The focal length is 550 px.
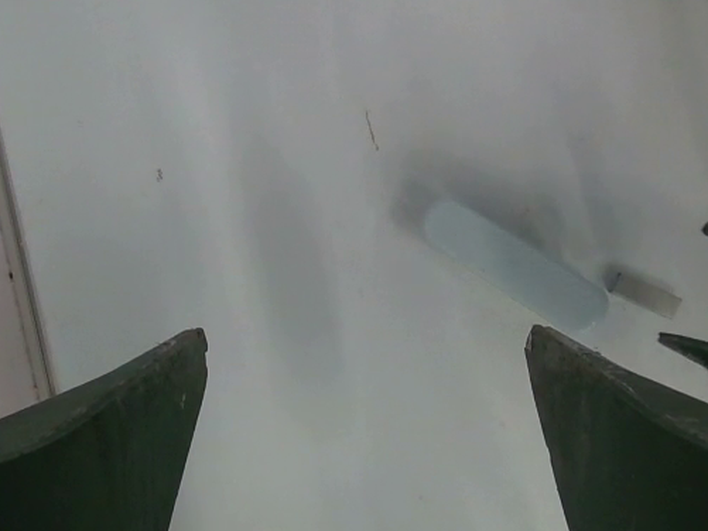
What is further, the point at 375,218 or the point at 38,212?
the point at 38,212

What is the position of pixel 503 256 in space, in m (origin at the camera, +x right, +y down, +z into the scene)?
(0.077, -0.005, 0.281)

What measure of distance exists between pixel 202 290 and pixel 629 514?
289 millimetres

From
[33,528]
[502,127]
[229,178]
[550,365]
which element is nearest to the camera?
[33,528]

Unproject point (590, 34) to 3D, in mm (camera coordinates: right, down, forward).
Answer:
(134, -131, 307)

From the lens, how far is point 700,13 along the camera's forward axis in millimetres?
297

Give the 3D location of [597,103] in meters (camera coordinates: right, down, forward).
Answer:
(0.137, -0.091, 0.306)

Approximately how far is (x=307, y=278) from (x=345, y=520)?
0.477ft

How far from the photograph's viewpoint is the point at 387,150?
0.325 meters

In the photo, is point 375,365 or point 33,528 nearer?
point 33,528

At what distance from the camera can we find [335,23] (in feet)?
1.081

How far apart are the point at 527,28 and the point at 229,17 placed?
0.587 feet

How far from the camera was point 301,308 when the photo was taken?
1.090ft

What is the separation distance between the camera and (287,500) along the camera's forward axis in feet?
1.089

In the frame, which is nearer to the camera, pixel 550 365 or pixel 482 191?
pixel 550 365

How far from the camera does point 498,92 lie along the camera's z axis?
315 millimetres

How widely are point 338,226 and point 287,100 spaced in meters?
0.082

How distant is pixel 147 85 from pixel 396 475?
28.3cm

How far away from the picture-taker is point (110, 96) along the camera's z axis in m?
0.351

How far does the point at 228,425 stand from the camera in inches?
13.31

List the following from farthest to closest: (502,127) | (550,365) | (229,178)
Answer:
(229,178), (502,127), (550,365)

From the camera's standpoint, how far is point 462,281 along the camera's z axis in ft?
1.041

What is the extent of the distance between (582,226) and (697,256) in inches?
2.51
